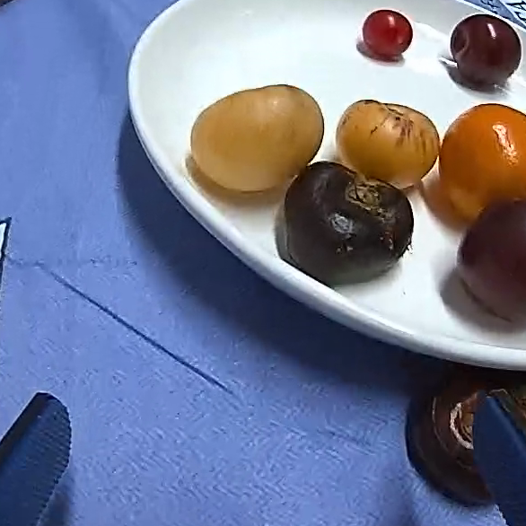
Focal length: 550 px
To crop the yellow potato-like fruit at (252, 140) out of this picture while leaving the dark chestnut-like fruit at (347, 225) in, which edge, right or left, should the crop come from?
Left.
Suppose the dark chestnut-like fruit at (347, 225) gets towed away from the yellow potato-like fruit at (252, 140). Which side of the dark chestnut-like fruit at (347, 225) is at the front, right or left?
Right.
